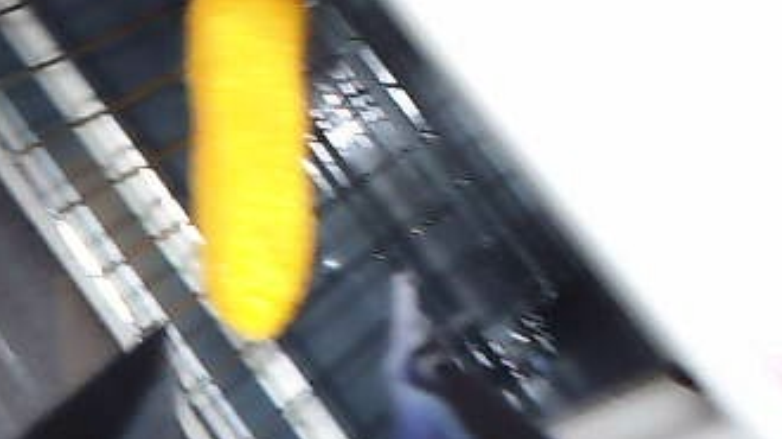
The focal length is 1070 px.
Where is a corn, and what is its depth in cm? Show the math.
Position in the image: (245, 24)
Edges: (193, 152), (304, 147)
Size in pixels = sqrt((304 - 193)**2 + (152 - 147)**2) = 111 px
Physical size ~ 3.6 cm
Distance from the camera = focal length * physical size / size in pixels = 1070 * 3.6 / 111 = 34.7 cm
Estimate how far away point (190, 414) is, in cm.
40.5
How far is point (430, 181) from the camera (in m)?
0.462
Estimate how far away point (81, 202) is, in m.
0.387
